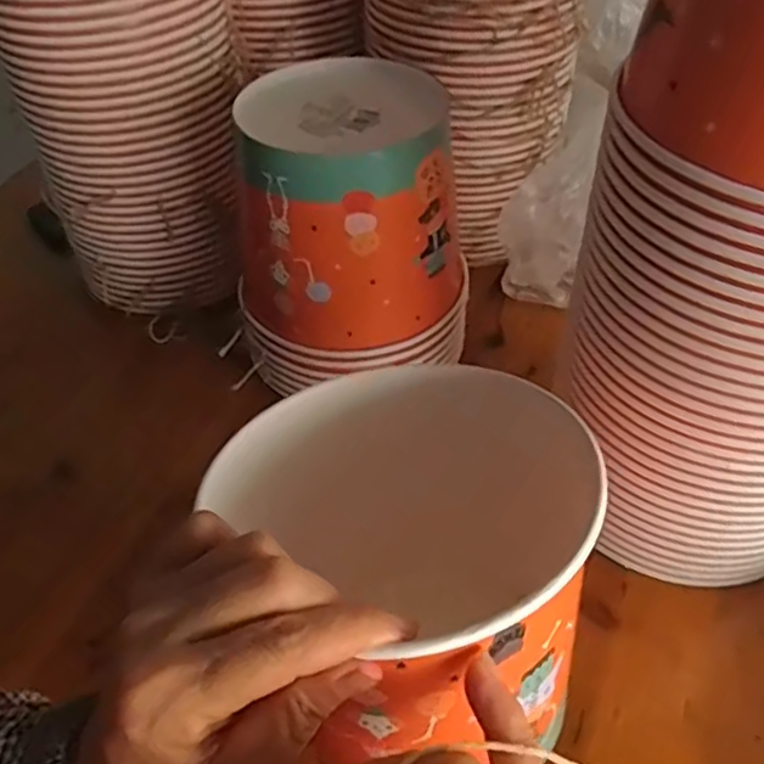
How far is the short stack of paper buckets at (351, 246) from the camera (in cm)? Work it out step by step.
Edges: (353, 56), (353, 373)
Real span: about 21.0 cm
Span in the image = 373 - 56 = 317 px
Focal length: about 730 px
Depth = focal length * real span / span in the image = 730 * 21.0 / 317 = 48.4 cm
